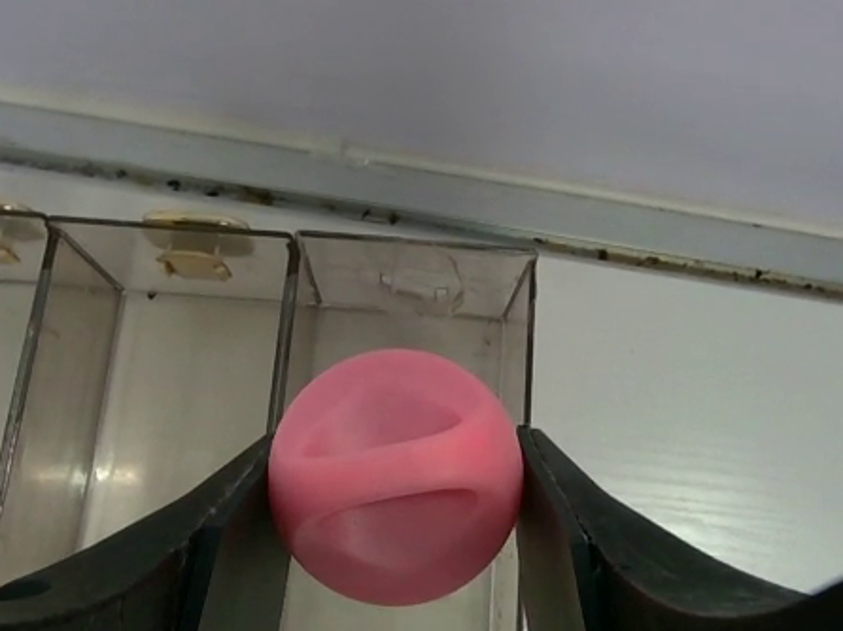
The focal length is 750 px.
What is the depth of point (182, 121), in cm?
32.6
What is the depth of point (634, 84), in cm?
26.0
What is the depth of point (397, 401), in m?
0.124
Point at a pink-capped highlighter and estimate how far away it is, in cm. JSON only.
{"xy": [395, 467], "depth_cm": 11.4}
